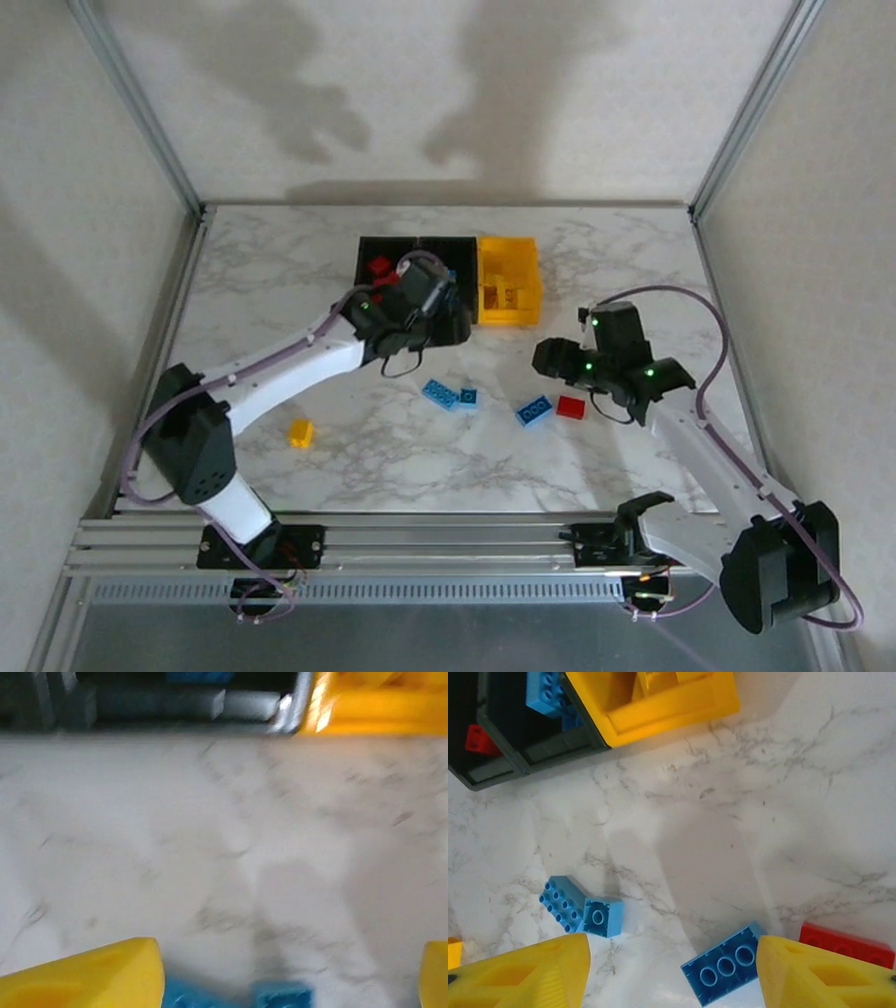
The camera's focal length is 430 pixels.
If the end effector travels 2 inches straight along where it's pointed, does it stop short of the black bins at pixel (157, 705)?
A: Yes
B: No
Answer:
A: Yes
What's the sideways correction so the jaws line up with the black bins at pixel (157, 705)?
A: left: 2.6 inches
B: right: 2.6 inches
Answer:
A: left: 2.6 inches
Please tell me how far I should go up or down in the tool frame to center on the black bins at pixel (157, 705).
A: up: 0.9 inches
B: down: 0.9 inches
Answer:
A: up: 0.9 inches
